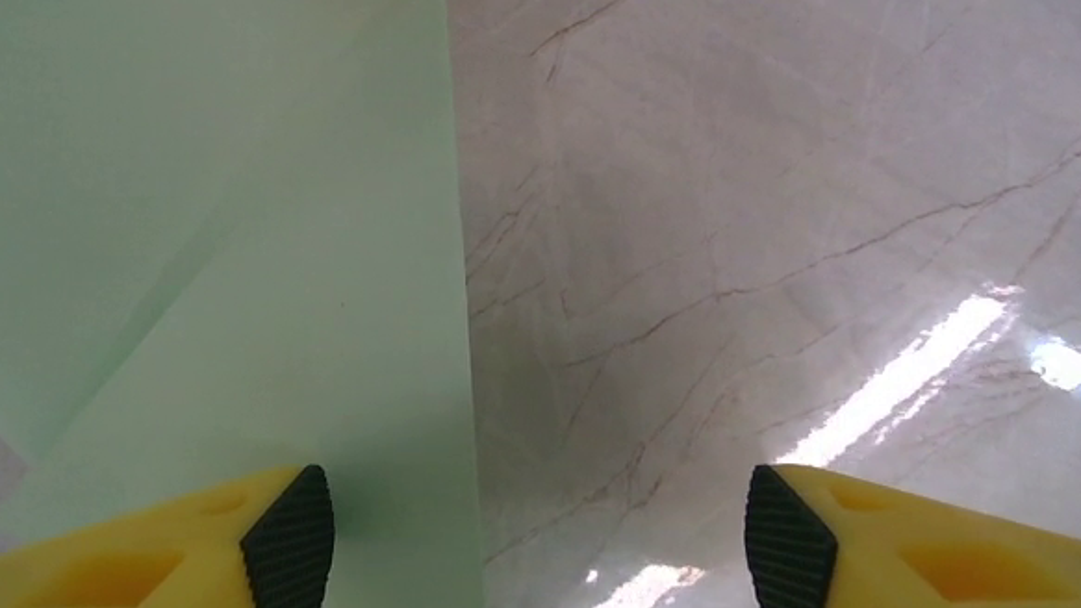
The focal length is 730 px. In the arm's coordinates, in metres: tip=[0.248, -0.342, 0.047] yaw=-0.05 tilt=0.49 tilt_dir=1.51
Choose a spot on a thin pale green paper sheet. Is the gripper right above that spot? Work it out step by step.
Thin pale green paper sheet: pixel (204, 249)
Where the gripper would land: (534, 445)
Gap right in the image ≈ -0.053 m
Gap up in the image ≈ 0.033 m
Image right, in the arm's axes = (cos(yaw), sin(yaw)) = (cos(-0.05), sin(-0.05)) = (0.999, -0.050)
Image up, in the arm's axes = (-sin(yaw), cos(yaw)) = (0.050, 0.999)
Move = gap right × image right + gap up × image up = -0.053 × (0.999, -0.050) + 0.033 × (0.050, 0.999) = (-0.051, 0.036) m
Target = tip + move = (0.248, -0.342) + (-0.051, 0.036) = (0.197, -0.306) m
Distance to move = √((-0.051)² + 0.036²) = 0.062 m
Lined up (within 0.02 m)? 0.062 ≥ 0.02, so no
